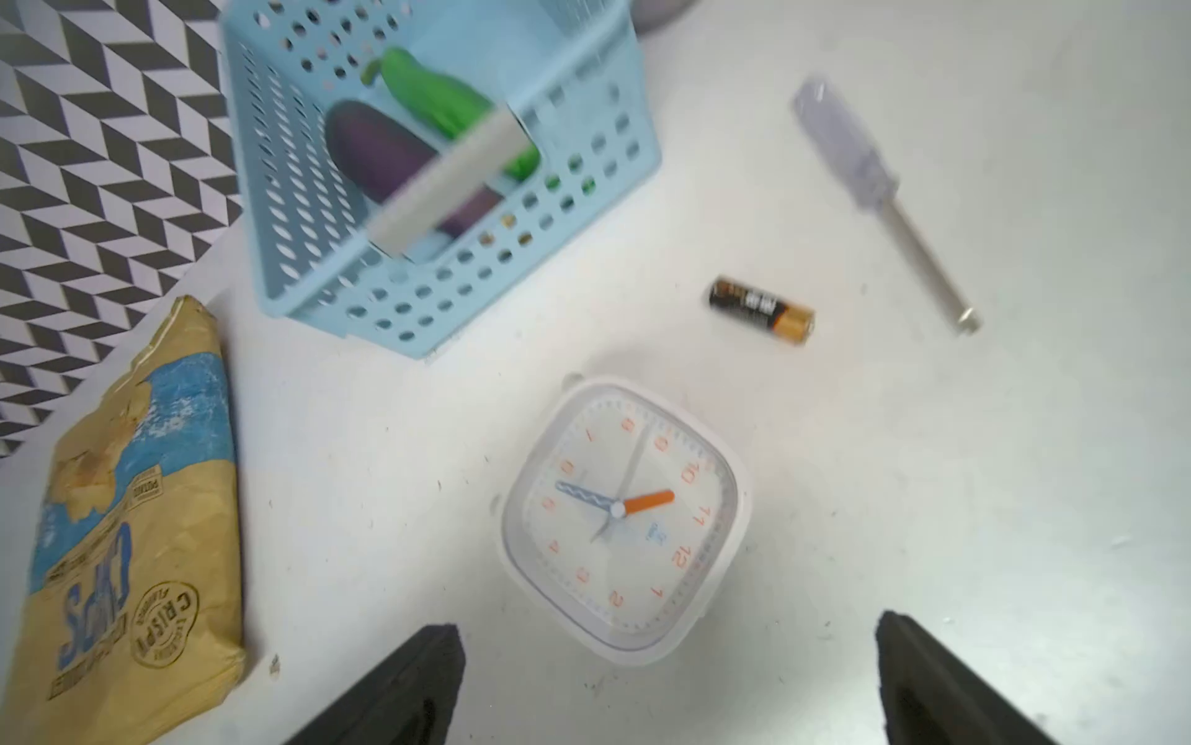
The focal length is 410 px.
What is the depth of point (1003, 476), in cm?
15.4
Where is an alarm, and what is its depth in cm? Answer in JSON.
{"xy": [621, 516], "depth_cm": 18.9}
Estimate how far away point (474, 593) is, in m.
0.217
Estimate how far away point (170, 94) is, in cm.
33.7
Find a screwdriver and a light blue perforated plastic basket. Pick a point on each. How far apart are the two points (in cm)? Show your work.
Screwdriver: pixel (883, 200), depth ≈ 19.2 cm
Light blue perforated plastic basket: pixel (450, 310), depth ≈ 25.0 cm
Difference in the image plane ≈ 22.7 cm
Depth difference = 25.0 - 19.2 = 5.8 cm
Distance = sqrt(difference in the image plane^2 + depth difference^2) = sqrt(22.7^2 + 5.8^2) = 23.4 cm
